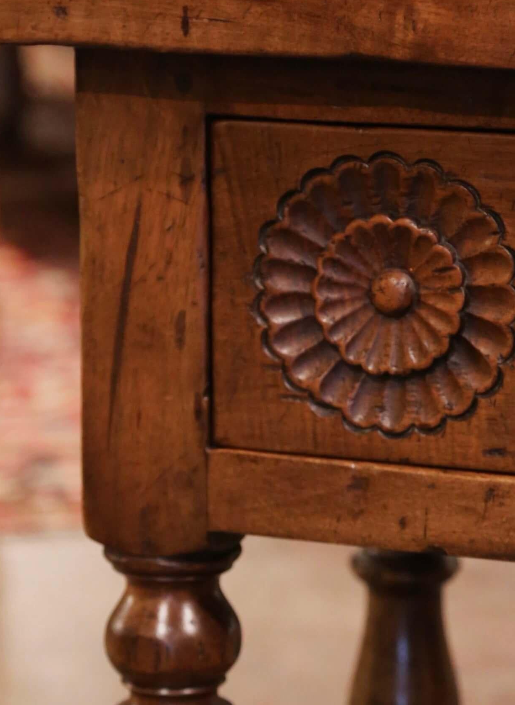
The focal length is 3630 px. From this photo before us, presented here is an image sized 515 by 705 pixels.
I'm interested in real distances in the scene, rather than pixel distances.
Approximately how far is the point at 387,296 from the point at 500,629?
268 centimetres

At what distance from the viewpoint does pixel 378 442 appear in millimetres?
1866

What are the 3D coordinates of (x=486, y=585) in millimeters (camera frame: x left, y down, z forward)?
(-299, 305, 4741)

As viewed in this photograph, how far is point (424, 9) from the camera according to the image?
1.70 metres

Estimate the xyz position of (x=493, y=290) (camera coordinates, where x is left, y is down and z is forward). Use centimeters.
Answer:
(-12, -3, 180)

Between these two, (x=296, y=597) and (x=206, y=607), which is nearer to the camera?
(x=206, y=607)

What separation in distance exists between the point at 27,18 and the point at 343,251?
197 mm

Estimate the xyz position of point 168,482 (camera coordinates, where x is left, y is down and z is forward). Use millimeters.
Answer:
(48, 70, 1952)

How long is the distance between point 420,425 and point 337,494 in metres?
0.07

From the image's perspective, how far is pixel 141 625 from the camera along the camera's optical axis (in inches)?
78.8

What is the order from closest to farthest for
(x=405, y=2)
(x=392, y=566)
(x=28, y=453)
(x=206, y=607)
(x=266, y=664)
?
(x=405, y=2), (x=206, y=607), (x=392, y=566), (x=266, y=664), (x=28, y=453)

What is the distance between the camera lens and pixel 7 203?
930 centimetres

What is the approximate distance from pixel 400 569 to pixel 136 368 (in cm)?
81

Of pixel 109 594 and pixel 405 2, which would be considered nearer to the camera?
pixel 405 2

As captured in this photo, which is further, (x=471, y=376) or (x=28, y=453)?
(x=28, y=453)

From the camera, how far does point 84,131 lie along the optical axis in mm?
1931

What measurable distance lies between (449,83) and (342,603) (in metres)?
2.91

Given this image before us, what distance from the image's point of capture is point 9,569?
4856mm

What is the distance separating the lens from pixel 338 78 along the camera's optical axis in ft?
5.95

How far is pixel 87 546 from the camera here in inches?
197

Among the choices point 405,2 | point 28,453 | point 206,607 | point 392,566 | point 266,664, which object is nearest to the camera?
point 405,2

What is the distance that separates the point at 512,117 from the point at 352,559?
106 cm

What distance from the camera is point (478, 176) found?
1783 millimetres
